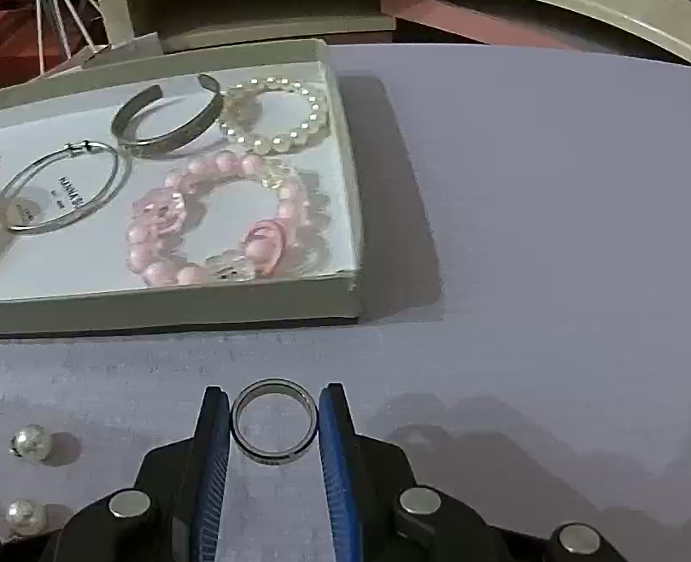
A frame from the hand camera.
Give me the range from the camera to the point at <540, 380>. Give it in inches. The depth is 6.9in.
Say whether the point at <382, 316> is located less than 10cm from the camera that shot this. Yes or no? No.
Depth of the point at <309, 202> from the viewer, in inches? It's roughly 9.0in from the lens.
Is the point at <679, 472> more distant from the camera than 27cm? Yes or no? No.
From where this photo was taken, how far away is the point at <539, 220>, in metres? The depth is 0.226m.
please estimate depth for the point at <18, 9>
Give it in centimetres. It's 63.9cm away.
